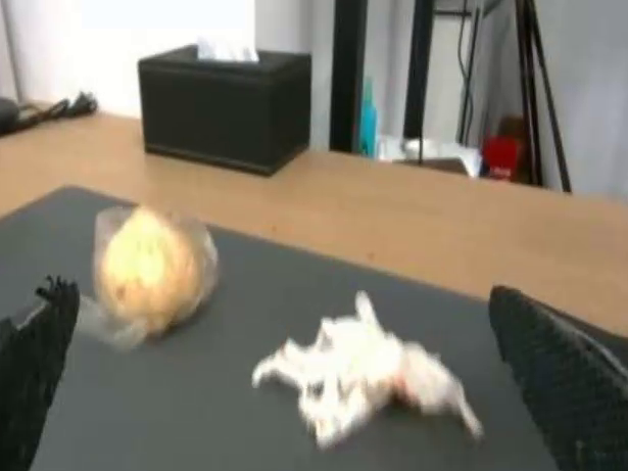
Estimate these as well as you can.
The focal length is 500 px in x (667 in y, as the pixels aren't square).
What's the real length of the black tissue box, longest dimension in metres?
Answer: 0.228
